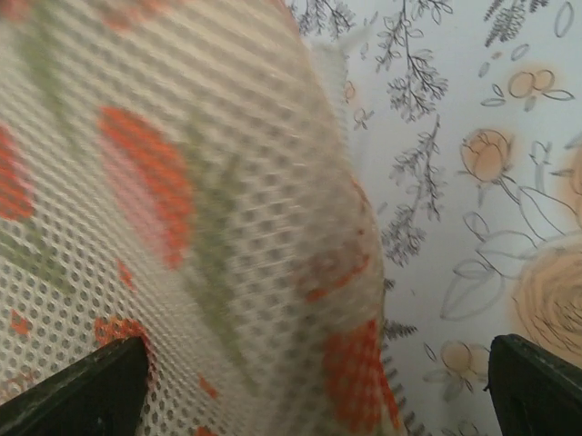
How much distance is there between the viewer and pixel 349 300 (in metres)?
0.08

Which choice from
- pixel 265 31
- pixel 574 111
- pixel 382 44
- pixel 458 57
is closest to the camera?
pixel 265 31

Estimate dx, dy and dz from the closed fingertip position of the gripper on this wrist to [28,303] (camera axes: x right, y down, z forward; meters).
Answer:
(-0.070, -0.013, 0.003)

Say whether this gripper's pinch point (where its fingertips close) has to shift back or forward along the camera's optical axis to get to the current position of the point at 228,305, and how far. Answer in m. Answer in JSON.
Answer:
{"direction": "back", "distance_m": 0.018}

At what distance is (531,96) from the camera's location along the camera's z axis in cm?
12.8

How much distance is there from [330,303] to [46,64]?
7.1cm

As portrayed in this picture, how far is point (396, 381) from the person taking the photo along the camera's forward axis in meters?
0.15

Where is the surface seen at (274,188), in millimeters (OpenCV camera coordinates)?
(-3, -5, 70)

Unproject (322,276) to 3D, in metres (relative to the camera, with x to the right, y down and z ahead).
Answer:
(0.006, 0.011, 0.073)

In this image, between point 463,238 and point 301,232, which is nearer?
point 301,232

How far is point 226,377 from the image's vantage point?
0.271 feet

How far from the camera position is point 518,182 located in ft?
0.42

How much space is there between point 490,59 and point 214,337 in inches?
5.24

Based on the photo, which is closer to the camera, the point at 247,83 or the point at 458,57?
the point at 247,83

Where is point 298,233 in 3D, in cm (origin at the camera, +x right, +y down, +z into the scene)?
(0.1, 0.3, 7.1)

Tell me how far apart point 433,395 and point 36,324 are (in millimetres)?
127

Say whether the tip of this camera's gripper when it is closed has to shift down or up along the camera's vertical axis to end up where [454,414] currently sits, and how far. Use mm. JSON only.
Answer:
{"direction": "down", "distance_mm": 35}

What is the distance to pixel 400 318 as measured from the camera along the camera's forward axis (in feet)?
0.49

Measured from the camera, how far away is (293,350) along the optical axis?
0.08 m

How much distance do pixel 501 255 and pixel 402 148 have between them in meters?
0.06

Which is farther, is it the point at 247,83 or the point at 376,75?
the point at 376,75

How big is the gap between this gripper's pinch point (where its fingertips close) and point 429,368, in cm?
6.8

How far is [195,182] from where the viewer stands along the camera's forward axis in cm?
7.3

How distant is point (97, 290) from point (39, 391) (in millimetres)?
29

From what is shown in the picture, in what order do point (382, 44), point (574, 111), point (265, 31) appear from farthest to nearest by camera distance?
point (382, 44), point (574, 111), point (265, 31)

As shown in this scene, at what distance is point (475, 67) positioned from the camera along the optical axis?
14.2 centimetres
